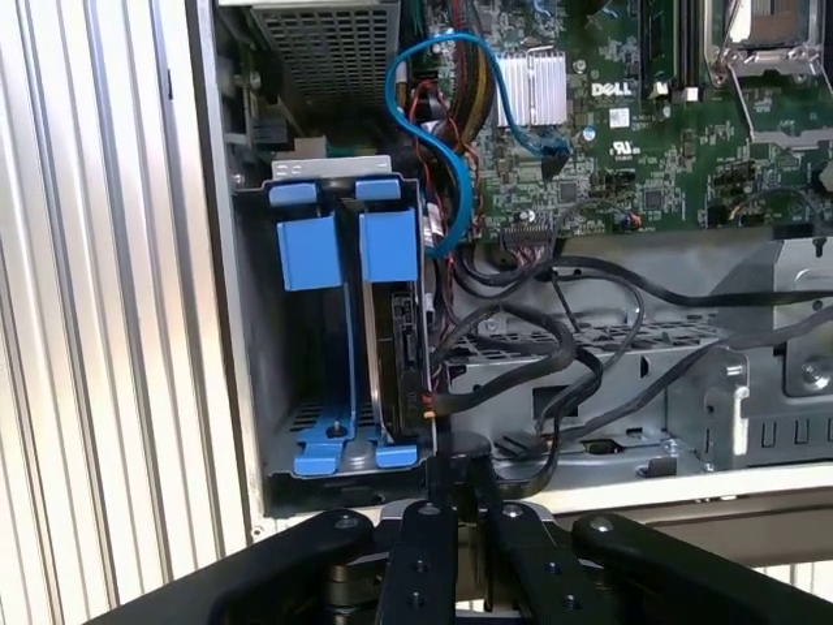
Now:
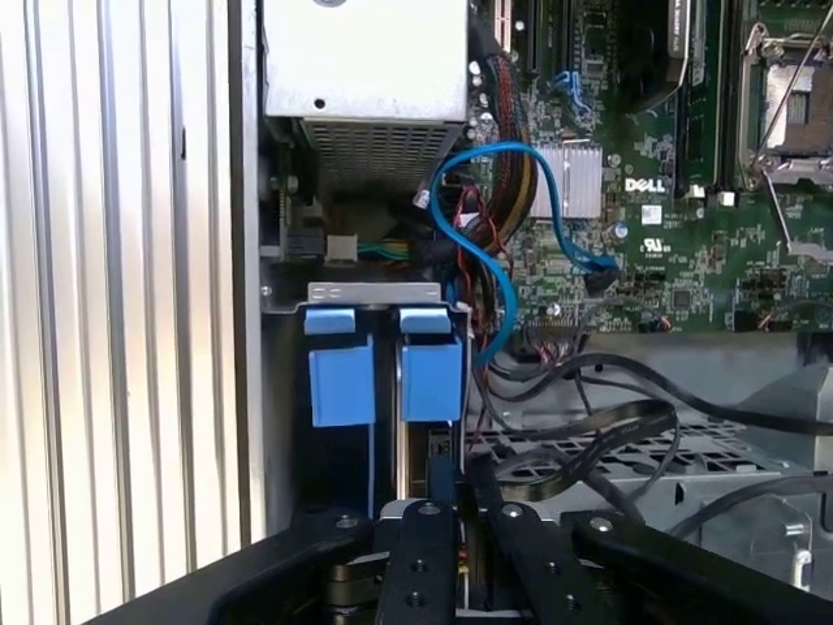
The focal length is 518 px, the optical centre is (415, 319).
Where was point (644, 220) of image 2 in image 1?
[613, 124]
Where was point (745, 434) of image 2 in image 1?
[714, 322]
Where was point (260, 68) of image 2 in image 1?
out of view
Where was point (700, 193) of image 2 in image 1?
[664, 90]
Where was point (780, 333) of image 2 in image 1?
[753, 228]
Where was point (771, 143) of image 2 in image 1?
[736, 37]
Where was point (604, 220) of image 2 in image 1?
[573, 126]
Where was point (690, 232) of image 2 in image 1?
[659, 133]
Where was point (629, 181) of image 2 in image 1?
[595, 86]
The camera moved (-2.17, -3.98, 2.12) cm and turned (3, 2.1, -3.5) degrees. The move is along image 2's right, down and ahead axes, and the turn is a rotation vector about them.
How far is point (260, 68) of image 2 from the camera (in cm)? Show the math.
Same point in image 1: out of view, so can't triangulate
Depth by eye ≈ 15.4 cm
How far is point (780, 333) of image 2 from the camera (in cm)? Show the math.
Same point in image 1: (753, 228)
Lens distortion: small
With the camera's turn undone = (753, 228) rotated by (-3, -2.1, 3.5) degrees = (728, 277)
Shift in y = 277 - 333 = -56 px
Pixels from centre = 277 - 319 = -42 px
Depth = (focal length × move down - pixels from centre × move ahead) / shift = (518 × (-3.98) - (-42) × 2.12) / (-56) = (-2061.64 - (-89.04)) / (-56) = -1972.6 / (-56) = 35.2 cm
